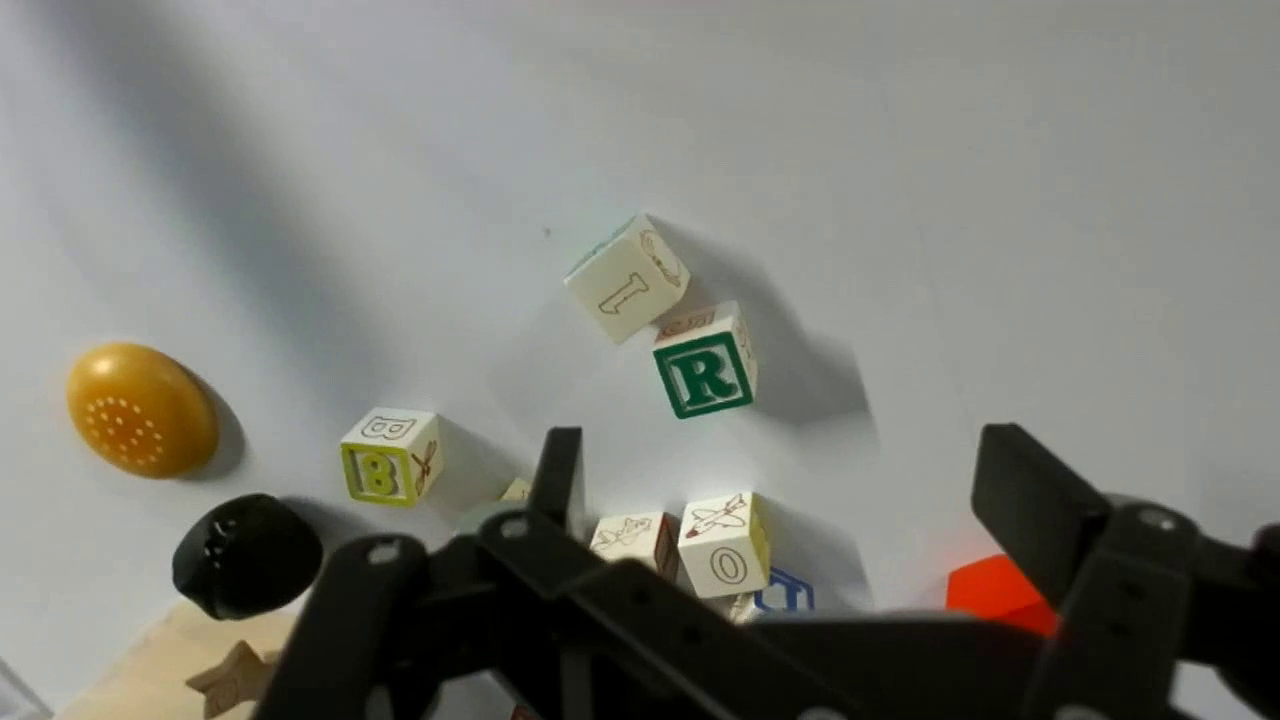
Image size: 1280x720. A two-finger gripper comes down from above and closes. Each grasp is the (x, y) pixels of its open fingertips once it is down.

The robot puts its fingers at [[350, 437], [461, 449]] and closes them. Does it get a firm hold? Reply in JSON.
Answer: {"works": true}

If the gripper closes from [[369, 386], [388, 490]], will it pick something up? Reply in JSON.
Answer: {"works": true}

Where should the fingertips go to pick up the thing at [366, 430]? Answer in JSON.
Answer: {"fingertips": [[334, 450], [481, 442]]}

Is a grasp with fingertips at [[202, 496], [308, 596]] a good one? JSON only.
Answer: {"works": true}

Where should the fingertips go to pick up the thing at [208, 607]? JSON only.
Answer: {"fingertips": [[180, 508], [336, 581]]}

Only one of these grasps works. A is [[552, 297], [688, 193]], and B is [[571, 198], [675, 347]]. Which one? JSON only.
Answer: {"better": "A", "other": "blocked"}

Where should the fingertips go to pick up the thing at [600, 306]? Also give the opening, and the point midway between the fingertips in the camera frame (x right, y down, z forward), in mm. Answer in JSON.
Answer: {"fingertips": [[590, 325], [696, 220]], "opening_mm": 60, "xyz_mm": [-2, -33, 274]}

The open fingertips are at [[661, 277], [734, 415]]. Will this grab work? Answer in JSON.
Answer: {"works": true}

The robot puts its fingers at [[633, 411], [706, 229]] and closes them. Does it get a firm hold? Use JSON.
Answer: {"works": false, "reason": "slips"}

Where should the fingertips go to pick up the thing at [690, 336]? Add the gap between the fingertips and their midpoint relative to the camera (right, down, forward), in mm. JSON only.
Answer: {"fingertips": [[648, 362], [776, 325]], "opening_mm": 52, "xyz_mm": [25, -8, 280]}

